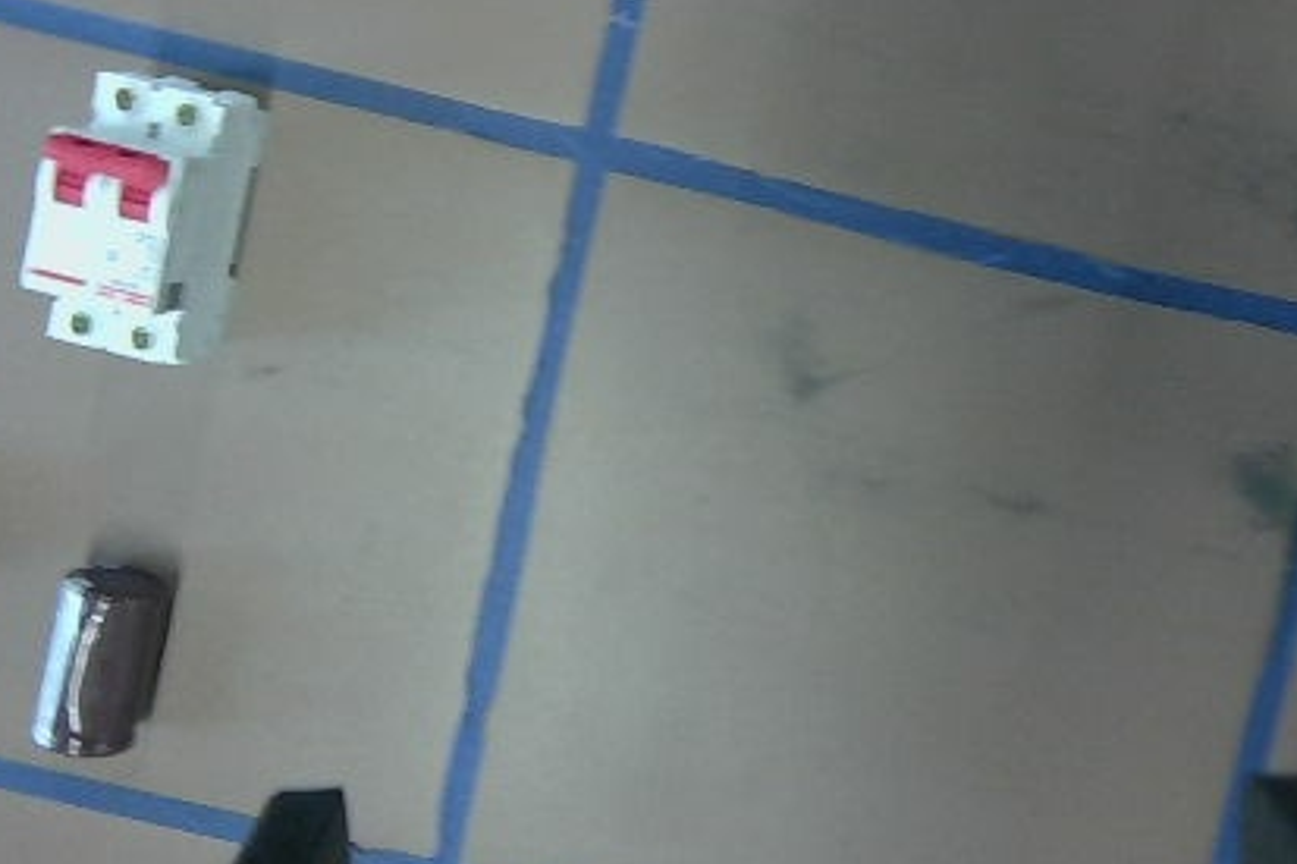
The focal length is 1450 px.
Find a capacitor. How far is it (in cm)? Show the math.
Pixel: (105, 648)
Endpoints: (83, 755), (122, 568)
Size in the image = sqrt((122 - 83)^2 + (755 - 568)^2) = 191 px
Physical size: about 5.8 cm
Distance from the camera = focal length * physical size / size in the image = 1450 * 5.8 / 191 = 44.0 cm
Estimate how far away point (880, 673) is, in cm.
46.3
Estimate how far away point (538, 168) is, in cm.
45.2
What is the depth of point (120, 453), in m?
0.46
